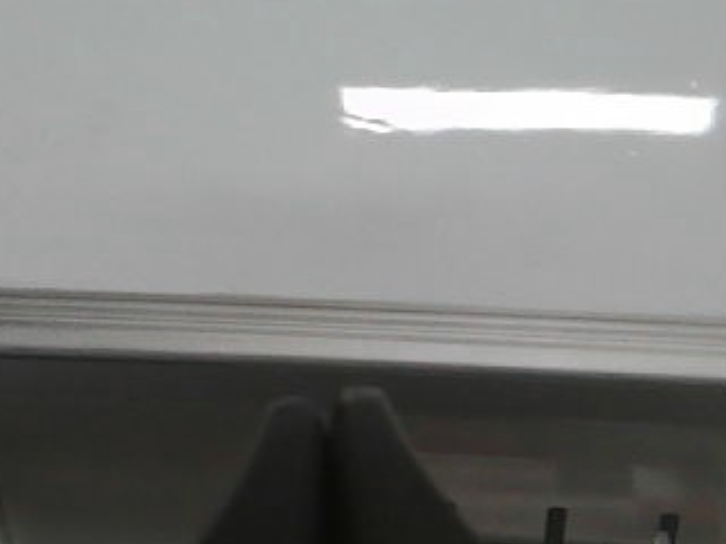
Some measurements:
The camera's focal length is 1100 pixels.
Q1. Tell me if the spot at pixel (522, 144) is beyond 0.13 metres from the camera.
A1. Yes.

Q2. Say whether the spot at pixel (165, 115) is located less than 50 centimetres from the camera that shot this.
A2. Yes.

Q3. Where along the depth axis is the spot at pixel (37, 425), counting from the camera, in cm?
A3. 39 centimetres.

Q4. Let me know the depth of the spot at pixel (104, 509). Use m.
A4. 0.43 metres.

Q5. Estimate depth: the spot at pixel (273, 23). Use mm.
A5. 310 millimetres.

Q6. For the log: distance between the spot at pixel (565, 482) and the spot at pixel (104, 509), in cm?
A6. 17 centimetres.

